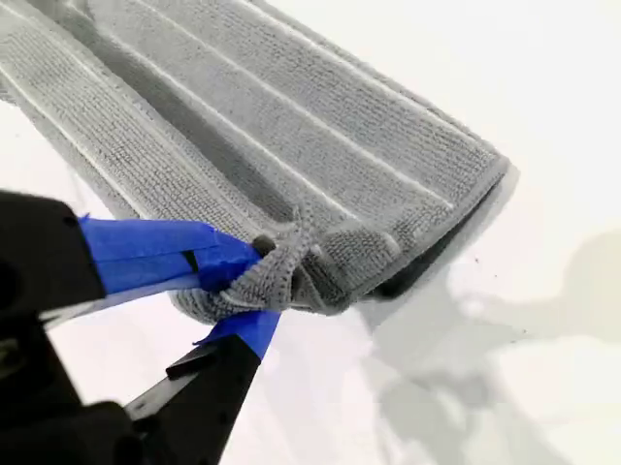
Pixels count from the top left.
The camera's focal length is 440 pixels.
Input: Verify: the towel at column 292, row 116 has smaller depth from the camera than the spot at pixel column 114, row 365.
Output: yes
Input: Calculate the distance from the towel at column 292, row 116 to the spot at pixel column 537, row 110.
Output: Best guess: 9.7 cm.
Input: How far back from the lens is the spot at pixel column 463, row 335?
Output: I'd estimate 20.8 cm.
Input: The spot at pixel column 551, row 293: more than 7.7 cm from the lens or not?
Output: yes
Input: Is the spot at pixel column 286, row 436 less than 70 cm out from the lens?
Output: yes
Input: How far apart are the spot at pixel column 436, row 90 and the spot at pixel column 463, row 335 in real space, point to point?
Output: It's about 11.2 cm.
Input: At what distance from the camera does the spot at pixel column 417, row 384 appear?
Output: 22.1 cm, roughly.
